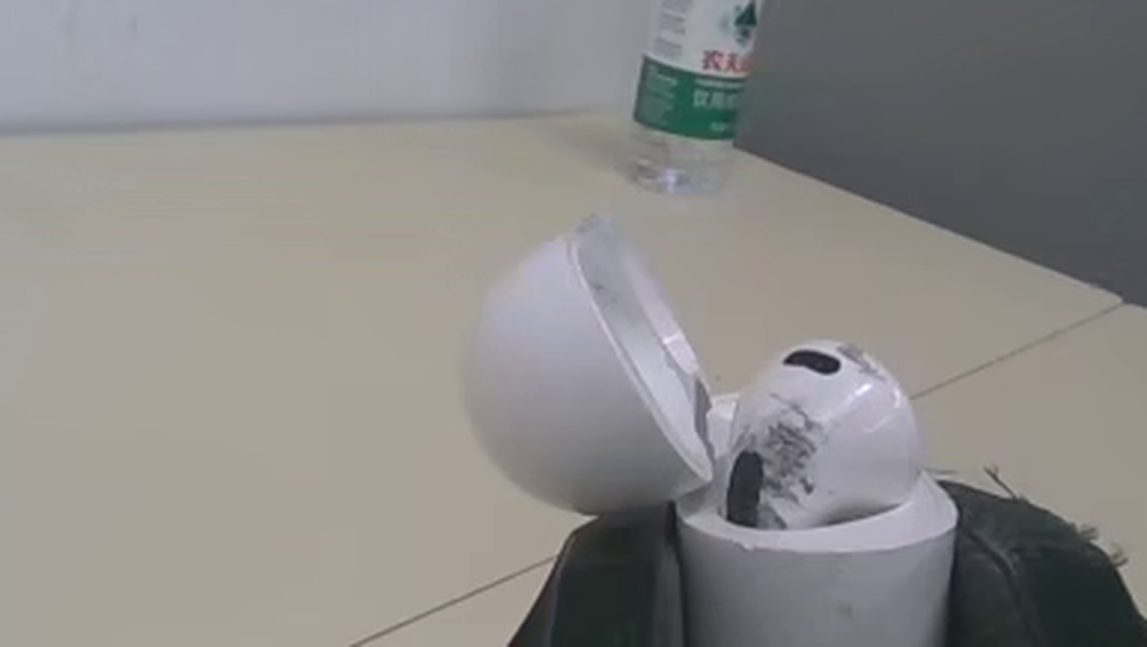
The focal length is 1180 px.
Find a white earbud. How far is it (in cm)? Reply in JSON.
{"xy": [823, 433], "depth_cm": 8.2}
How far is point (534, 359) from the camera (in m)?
0.08
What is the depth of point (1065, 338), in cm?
61.8
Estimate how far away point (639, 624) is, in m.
0.07
